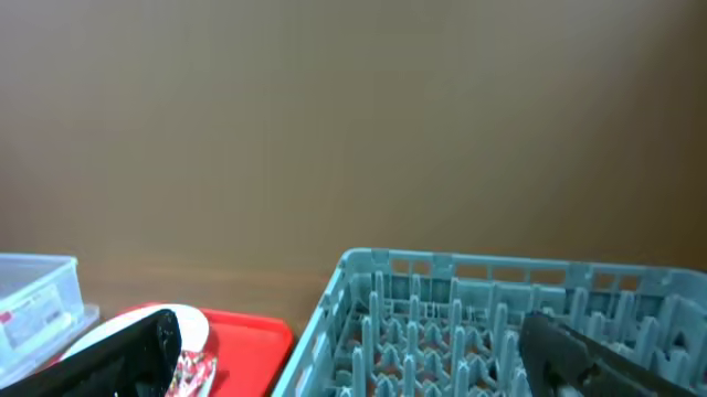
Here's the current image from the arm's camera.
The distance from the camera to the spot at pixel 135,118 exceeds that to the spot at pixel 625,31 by 166 mm.
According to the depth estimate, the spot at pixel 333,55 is 555 mm from the camera.
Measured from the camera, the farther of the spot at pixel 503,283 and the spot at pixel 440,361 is the spot at pixel 503,283.
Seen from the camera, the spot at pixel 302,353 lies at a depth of 361 mm.
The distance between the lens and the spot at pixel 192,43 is 588 mm.
